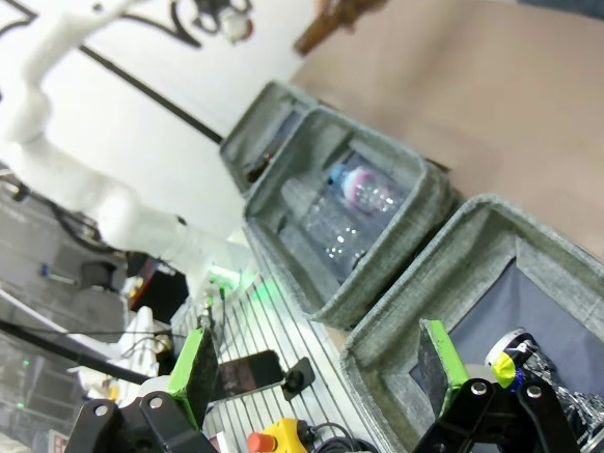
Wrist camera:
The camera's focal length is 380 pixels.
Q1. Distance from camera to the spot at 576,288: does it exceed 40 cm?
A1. No.

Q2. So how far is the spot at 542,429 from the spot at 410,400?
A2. About 31.6 cm apart.

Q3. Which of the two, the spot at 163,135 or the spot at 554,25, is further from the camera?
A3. The spot at 163,135 lies farther out.

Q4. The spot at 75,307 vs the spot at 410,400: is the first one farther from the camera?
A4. Yes.

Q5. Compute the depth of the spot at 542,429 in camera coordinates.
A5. 7.0 cm.

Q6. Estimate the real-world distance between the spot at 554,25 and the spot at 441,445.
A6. Somewhere around 59.4 cm.

